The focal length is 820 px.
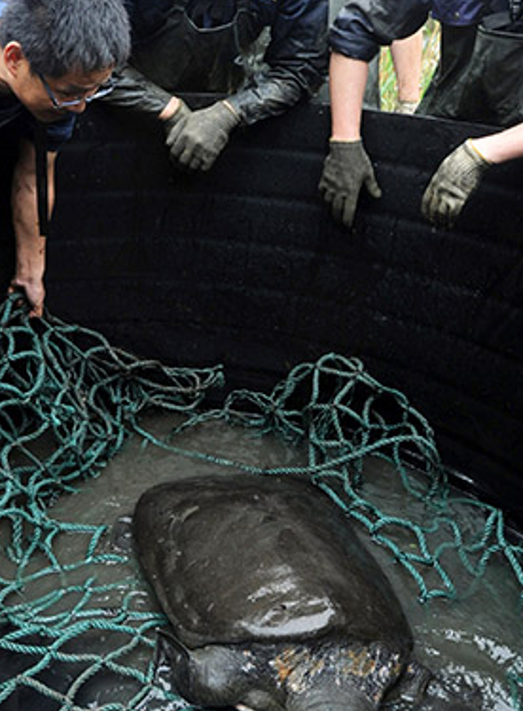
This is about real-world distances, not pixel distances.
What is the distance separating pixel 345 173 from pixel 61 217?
93 centimetres

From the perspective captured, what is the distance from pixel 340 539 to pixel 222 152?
1.33 metres

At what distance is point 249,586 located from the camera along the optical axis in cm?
194

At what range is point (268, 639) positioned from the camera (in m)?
1.82

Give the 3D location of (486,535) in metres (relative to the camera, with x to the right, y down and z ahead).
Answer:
(0.63, 0.51, 2.36)

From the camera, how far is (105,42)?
179 centimetres

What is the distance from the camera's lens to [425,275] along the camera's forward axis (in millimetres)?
2625

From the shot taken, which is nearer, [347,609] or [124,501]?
[347,609]

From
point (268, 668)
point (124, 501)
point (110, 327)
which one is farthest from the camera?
point (110, 327)

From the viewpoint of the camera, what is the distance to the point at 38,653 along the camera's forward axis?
1840 mm

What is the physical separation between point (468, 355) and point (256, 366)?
29.8 inches

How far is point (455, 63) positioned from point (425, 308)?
2.45 ft

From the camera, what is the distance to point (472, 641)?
6.84 ft

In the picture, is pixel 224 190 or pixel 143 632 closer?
pixel 143 632

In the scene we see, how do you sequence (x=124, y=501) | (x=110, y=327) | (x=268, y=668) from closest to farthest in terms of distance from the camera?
(x=268, y=668) → (x=124, y=501) → (x=110, y=327)

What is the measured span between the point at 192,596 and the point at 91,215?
53.8 inches

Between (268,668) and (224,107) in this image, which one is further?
(224,107)

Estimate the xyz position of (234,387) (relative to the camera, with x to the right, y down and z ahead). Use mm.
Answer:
(-104, 120, 3009)

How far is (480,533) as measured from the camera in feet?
8.13

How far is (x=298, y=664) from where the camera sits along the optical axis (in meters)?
1.83

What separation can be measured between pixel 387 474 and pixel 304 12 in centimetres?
146

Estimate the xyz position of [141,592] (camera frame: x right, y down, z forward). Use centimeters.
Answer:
(-32, 63, 215)

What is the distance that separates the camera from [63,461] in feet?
8.31
